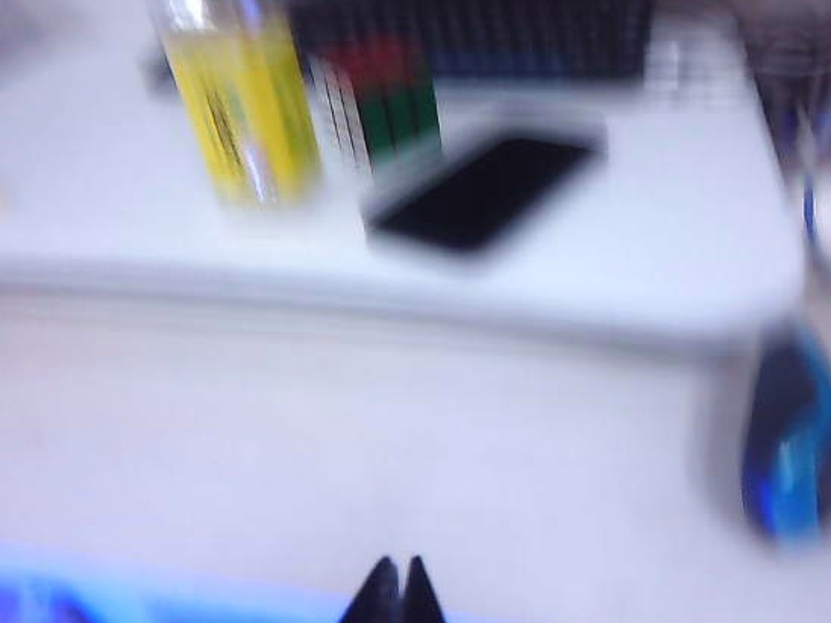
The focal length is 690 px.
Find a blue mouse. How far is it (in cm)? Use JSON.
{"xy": [798, 440], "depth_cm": 24.5}
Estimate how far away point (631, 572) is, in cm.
26.8
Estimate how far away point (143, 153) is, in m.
0.486
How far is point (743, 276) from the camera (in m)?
0.315
